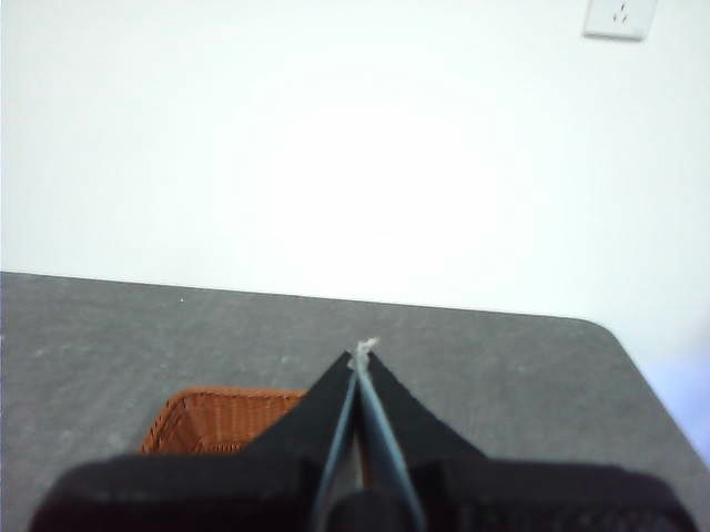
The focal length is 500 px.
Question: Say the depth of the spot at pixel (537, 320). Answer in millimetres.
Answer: About 872 millimetres.

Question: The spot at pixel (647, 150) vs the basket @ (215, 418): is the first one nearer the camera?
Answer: no

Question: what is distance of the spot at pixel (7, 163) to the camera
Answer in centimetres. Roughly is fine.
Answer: 81 centimetres or so.

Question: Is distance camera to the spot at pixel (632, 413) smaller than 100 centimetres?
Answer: yes

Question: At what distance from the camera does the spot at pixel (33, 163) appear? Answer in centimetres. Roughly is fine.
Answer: Approximately 81 centimetres.

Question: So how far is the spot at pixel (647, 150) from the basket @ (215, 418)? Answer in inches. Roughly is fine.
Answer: About 28 inches.

